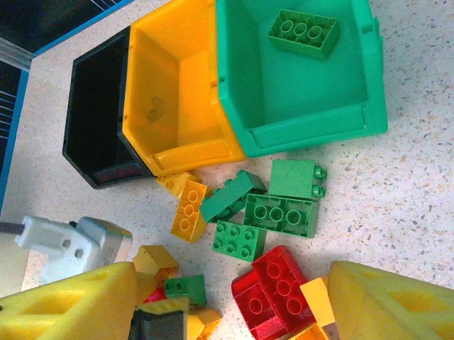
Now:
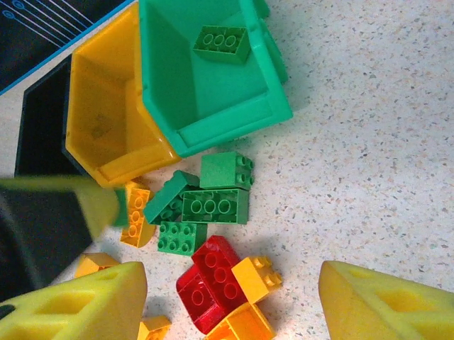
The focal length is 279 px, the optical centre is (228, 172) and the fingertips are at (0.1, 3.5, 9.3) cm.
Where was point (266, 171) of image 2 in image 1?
[340, 184]
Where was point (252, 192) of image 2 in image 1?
[322, 204]
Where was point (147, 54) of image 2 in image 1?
[225, 41]
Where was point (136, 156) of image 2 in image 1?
[197, 148]
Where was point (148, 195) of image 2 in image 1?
[205, 190]
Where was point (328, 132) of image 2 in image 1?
[421, 152]
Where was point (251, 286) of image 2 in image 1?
[321, 309]
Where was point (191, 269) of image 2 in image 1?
[250, 275]
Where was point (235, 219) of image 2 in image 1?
[305, 233]
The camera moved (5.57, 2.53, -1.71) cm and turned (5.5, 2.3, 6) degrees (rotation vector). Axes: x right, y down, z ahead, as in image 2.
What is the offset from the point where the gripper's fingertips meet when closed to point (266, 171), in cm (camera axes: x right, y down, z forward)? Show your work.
Match in image 1: (340, 184)
Lens distortion: small
With the camera's turn undone = (340, 184) rotated by (-5.5, -2.3, -6) degrees = (330, 199)
Shift in x = 330 - 266 = 64 px
Pixels from centre = 330 - 228 = 102 px
Depth = (focal length * move right - pixels from centre * move ahead) / shift = (279 * 5.57 - 102 * (-1.71)) / 64 = (1554.03 - (-174.42)) / 64 = 1728.45 / 64 = 27.0 cm
Right of the camera = (x - centre x) * depth / focal length = (266 - 228) * 27.0 / 279 = 3.7 cm
Down from the camera = (y - centre y) * depth / focal length = (171 - 172) * 27.0 / 279 = -0.1 cm
From the fingertips = (right, down, depth) - fingertips = (3.7, -0.1, 27.0) - (0.1, 3.5, 9.3) = (3.6, -3.6, 17.7) cm
Between the fingers? no
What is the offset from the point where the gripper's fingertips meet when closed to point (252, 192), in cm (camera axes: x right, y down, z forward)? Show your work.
Match in image 1: (322, 204)
Lens distortion: small
With the camera's turn undone = (322, 204) rotated by (-5.5, -2.3, -6) degrees = (315, 221)
Shift in x = 315 - 252 = 63 px
Pixels from centre = 315 - 228 = 87 px
Depth = (focal length * move right - pixels from centre * move ahead) / shift = (279 * 5.57 - 87 * (-1.71)) / 63 = (1554.03 - (-148.77)) / 63 = 1702.8 / 63 = 27.0 cm
Right of the camera = (x - centre x) * depth / focal length = (252 - 228) * 27.0 / 279 = 2.3 cm
Down from the camera = (y - centre y) * depth / focal length = (192 - 172) * 27.0 / 279 = 1.9 cm
From the fingertips = (right, down, depth) - fingertips = (2.3, 1.9, 27.0) - (0.1, 3.5, 9.3) = (2.2, -1.6, 17.7) cm
Between the fingers? no
